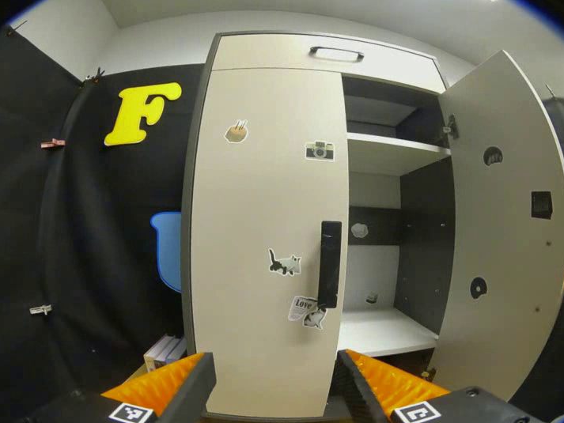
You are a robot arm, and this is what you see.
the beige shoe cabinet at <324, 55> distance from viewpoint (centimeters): 44
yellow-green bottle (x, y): Not in the image
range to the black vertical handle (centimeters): 35
